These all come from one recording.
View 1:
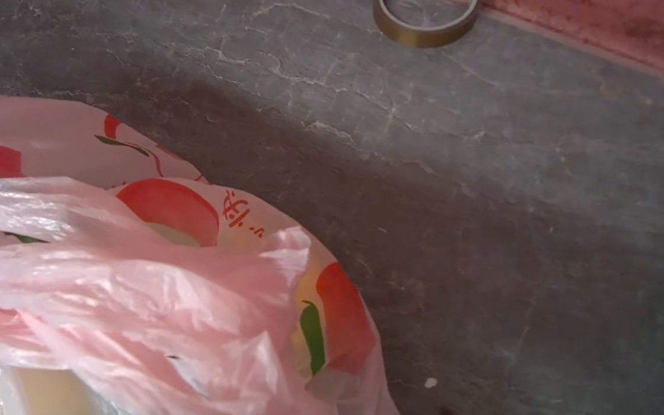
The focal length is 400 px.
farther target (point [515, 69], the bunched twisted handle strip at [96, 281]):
point [515, 69]
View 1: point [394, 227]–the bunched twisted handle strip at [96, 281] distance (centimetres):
22.5
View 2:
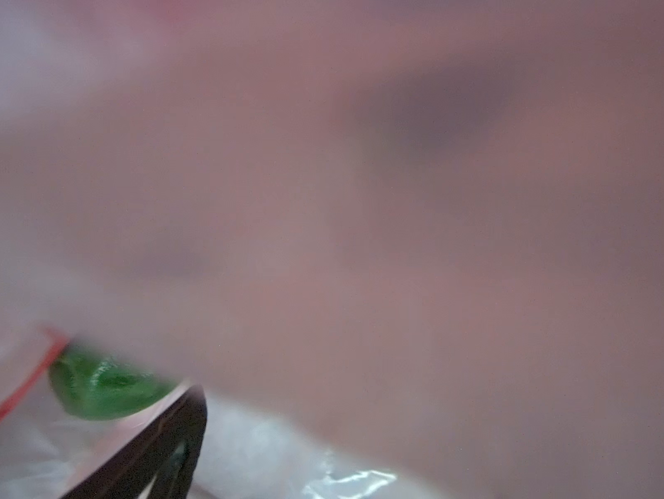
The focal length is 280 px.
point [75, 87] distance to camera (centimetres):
29.9
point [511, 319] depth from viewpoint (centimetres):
12.0
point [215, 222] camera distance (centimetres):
19.6
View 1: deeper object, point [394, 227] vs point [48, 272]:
point [394, 227]
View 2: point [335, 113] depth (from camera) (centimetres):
16.5
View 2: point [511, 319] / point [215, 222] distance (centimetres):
18.1
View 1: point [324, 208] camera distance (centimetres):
30.2
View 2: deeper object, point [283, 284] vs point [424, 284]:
point [283, 284]
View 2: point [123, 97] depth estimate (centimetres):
26.0
